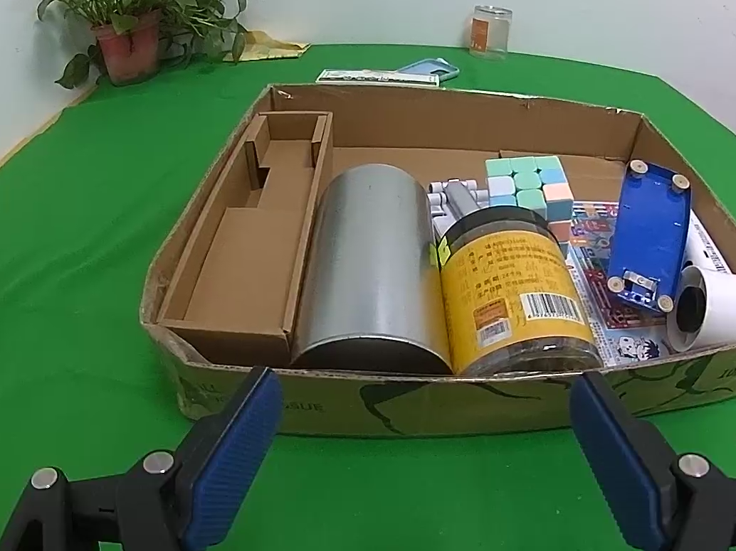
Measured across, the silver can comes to 7.6cm.
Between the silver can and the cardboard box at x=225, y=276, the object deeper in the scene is the cardboard box.
